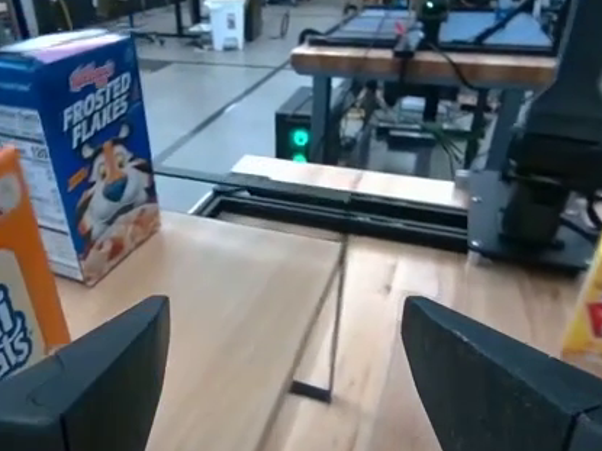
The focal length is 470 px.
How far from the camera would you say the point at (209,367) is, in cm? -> The point at (209,367) is at a depth of 20.7 cm.
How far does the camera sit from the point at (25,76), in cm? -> The point at (25,76) has a depth from the camera of 19.2 cm.
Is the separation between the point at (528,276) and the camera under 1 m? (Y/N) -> Y
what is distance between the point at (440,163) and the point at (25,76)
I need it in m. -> The actual distance between the point at (440,163) and the point at (25,76) is close to 2.517 m.
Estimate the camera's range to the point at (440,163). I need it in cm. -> Along the camera's viewing axis, the point at (440,163) is 255.2 cm out.
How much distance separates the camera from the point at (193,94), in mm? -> The range from the camera to the point at (193,94) is 4001 mm.
